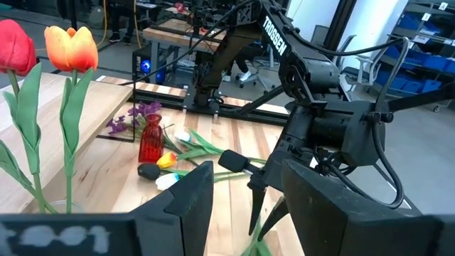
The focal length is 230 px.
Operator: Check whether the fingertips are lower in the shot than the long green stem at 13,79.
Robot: yep
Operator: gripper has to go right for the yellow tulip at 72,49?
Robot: nope
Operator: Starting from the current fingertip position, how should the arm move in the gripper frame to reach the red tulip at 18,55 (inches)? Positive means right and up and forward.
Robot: -7.9, +1.9, +4.6
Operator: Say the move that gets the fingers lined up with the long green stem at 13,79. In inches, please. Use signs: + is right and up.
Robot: -8.2, +1.1
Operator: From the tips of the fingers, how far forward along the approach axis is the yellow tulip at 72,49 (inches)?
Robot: 5.2
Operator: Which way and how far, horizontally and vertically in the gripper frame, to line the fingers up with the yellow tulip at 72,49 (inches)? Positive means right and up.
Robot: -6.3, +2.1
